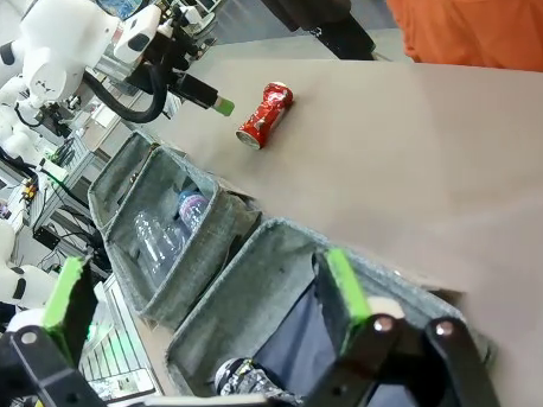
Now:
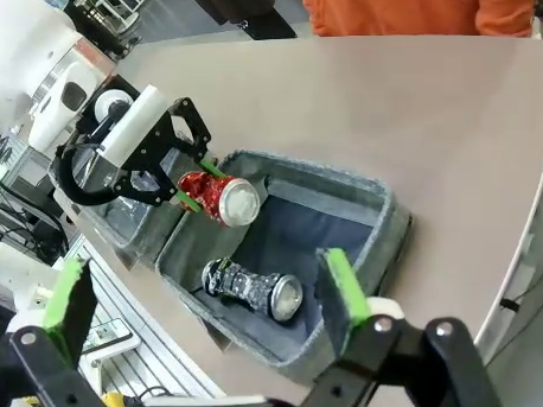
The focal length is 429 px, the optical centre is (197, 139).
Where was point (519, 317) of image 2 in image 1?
out of view
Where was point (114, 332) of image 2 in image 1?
[136, 384]
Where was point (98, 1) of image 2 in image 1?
[174, 1]
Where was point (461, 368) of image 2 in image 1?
on the gripper
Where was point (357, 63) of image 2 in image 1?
[442, 104]
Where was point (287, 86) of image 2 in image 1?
[354, 125]
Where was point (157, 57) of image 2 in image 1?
[215, 71]
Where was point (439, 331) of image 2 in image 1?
on the gripper
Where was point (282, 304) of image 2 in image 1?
out of view
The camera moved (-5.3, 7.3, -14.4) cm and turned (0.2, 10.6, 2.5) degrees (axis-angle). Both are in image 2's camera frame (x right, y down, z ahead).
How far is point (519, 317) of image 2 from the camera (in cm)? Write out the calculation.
Match in image 1: out of view, so can't triangulate
Depth ≈ 83.3 cm
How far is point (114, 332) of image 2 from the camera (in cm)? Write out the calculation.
Match in image 1: (136, 384)
Lens distortion: too large to triangulate
Depth ≈ 84.9 cm
